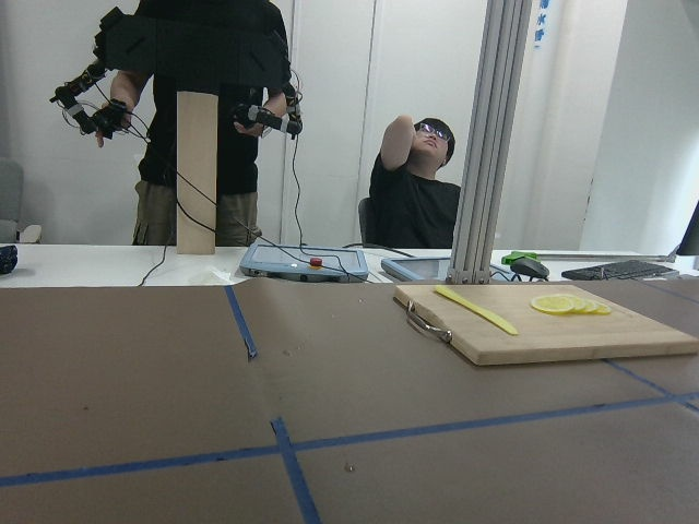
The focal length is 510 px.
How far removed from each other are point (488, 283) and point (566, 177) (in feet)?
6.717

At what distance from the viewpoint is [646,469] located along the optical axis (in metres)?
0.389

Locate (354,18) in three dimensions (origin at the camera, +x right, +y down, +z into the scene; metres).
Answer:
(0.022, -1.238, 2.543)

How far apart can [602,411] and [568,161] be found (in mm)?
2421

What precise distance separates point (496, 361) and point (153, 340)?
1.206ft

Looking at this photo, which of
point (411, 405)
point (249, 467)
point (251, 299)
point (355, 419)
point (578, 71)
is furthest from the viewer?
point (578, 71)

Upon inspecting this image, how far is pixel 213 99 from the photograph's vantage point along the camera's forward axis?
1.229 m

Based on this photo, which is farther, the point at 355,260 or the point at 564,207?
the point at 564,207

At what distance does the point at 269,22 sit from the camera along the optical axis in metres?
1.607

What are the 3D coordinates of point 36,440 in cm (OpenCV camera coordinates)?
(-22.2, 12.5, 35.9)

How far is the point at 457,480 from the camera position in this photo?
0.358 m

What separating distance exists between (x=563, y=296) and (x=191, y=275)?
2.497ft

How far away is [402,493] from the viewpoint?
0.339m

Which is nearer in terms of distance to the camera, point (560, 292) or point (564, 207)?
point (560, 292)

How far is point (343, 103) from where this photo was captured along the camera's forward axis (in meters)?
2.643

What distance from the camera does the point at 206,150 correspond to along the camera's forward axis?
1.254 meters

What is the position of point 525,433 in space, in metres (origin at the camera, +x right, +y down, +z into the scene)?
(0.147, 0.141, 0.424)

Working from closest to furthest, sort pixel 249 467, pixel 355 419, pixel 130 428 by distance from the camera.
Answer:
1. pixel 249 467
2. pixel 130 428
3. pixel 355 419

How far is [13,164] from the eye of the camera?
6.655 feet

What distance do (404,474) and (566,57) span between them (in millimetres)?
2780

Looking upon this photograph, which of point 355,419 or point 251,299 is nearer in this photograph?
point 355,419

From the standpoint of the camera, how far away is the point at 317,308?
0.682m

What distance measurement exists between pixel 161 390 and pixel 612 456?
0.377 m
